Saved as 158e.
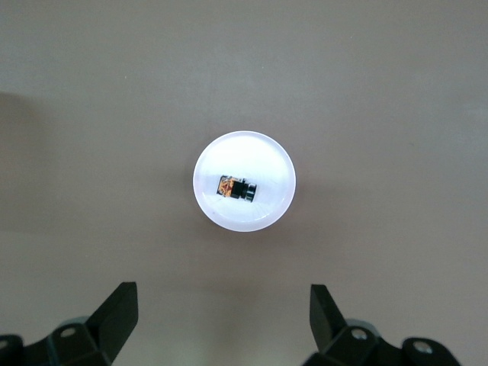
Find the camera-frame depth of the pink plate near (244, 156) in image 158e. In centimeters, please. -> 54.3
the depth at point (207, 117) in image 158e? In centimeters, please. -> 53.4
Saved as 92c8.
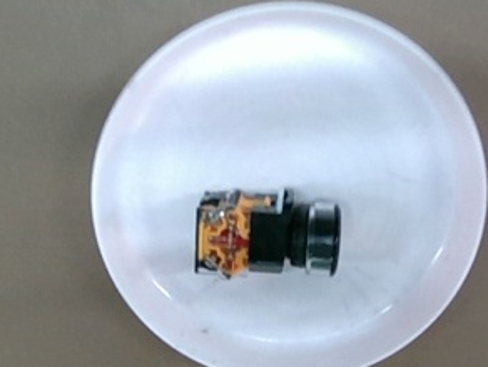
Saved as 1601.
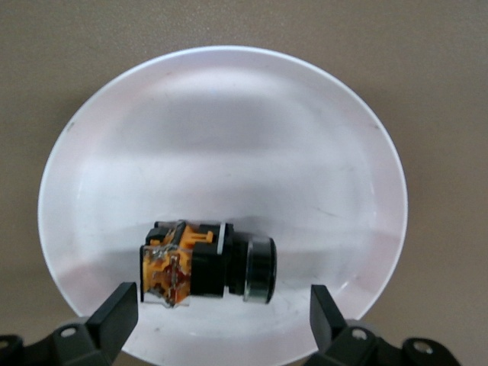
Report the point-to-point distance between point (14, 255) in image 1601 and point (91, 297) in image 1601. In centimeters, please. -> 5.1
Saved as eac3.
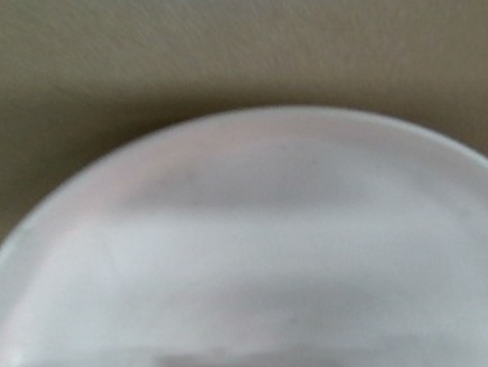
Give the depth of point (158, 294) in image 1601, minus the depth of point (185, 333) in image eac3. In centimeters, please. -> -2.7
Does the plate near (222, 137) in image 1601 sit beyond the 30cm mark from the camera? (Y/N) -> N
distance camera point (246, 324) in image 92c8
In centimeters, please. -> 33.8
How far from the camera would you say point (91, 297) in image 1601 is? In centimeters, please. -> 16.1
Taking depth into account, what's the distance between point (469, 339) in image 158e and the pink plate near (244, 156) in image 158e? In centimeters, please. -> 60.2
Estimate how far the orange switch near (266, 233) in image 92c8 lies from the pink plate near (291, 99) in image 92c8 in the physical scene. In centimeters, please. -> 6.5
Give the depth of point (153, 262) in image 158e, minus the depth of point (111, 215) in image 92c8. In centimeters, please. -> 26.5
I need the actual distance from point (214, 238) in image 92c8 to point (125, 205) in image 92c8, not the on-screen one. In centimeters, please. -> 5.1
